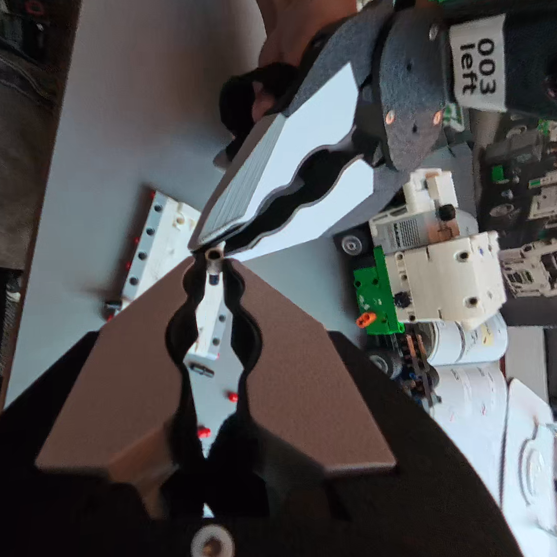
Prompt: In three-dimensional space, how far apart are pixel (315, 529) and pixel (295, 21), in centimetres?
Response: ~24 centimeters

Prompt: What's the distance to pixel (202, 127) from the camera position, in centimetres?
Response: ~25 centimeters

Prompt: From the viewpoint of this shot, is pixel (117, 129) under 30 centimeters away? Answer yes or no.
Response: yes

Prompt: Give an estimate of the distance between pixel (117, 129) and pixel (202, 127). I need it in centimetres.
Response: ~6 centimeters

